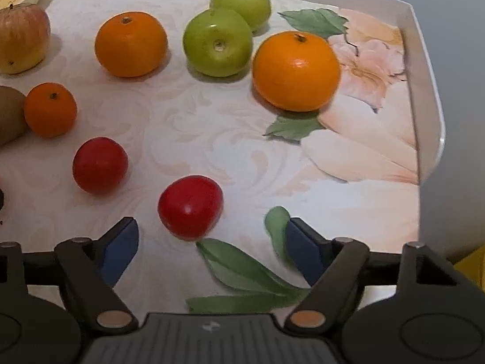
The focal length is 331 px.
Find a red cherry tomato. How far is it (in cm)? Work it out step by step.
Position in the image: (191, 200)
Edge pixels: (169, 230), (214, 181)
Apparent size = sqrt((214 - 169)^2 + (230 - 181)^2) = 67 px
Actual size: about 3.4 cm
Distance = focal length * actual size / apparent size = 331 * 3.4 / 67 = 16.8 cm
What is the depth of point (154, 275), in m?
0.157
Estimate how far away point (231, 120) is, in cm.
22.3
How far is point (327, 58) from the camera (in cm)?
19.7
